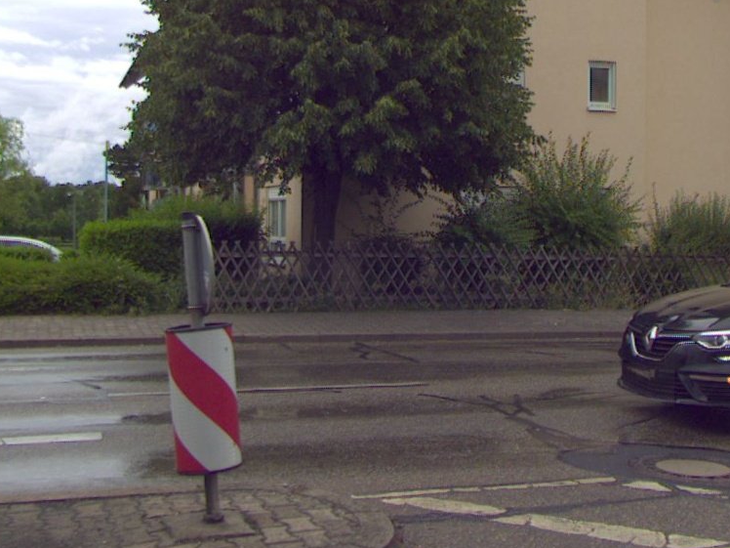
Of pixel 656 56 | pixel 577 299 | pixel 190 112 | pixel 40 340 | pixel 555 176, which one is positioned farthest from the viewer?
pixel 656 56

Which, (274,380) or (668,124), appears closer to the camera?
(274,380)

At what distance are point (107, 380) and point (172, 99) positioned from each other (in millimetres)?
4523

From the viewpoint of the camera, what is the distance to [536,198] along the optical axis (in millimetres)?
18530

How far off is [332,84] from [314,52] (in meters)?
0.56

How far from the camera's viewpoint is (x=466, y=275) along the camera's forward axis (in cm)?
1652

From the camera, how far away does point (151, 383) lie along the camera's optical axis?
15678 mm

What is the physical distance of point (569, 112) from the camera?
70.8ft

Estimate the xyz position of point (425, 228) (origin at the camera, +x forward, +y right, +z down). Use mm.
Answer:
(17067, 1061, -799)

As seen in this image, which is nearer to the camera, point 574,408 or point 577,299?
point 577,299

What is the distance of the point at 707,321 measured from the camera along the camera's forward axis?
7.63 metres

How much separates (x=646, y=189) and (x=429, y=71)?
10899mm

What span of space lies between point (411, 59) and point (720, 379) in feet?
25.9

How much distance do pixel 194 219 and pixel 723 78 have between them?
46.3 ft

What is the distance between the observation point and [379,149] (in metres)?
15.5

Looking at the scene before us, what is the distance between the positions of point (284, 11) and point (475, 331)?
204 inches

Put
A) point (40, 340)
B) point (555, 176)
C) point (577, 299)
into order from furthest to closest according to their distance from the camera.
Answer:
point (555, 176) → point (577, 299) → point (40, 340)

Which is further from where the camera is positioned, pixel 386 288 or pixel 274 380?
pixel 386 288

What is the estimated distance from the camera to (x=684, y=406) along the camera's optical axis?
7.83 metres

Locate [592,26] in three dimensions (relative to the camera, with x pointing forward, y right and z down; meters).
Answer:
(21.60, 5.13, -5.36)

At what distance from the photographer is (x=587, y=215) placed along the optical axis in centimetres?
1807

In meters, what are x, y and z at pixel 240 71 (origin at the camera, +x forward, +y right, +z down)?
(13.81, -1.82, -2.84)

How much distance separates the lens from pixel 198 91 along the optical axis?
14168mm
